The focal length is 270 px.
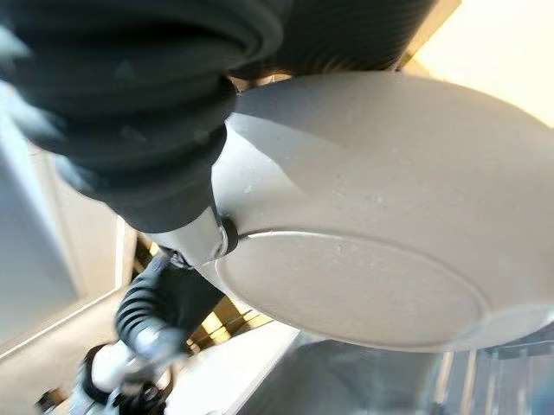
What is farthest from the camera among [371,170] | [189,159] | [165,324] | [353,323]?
[165,324]

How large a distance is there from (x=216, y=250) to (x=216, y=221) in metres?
0.015

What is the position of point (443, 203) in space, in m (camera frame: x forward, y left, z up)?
(0.088, -0.058, 0.005)

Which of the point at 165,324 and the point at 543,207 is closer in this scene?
the point at 543,207

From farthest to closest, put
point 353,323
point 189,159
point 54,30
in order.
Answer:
1. point 353,323
2. point 189,159
3. point 54,30

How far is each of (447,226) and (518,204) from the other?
21mm

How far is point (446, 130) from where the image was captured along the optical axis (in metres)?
0.083

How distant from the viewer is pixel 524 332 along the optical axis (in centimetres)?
12.9

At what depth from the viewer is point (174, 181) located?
0.213 ft

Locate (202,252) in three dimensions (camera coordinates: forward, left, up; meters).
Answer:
(0.107, 0.024, -0.013)

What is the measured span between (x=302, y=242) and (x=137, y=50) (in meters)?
0.085

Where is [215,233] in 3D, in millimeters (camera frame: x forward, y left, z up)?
(106, 19, -5)

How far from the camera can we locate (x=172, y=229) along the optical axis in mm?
88

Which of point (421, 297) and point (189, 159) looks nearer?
point (189, 159)

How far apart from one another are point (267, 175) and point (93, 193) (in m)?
0.055

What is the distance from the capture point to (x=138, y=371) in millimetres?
293

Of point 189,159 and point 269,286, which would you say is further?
point 269,286

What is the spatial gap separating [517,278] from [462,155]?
0.183 feet

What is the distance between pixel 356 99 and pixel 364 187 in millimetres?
28

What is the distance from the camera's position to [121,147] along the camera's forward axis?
0.053 metres

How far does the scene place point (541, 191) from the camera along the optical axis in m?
0.083

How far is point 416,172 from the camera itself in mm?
86

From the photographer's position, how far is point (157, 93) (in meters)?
0.050
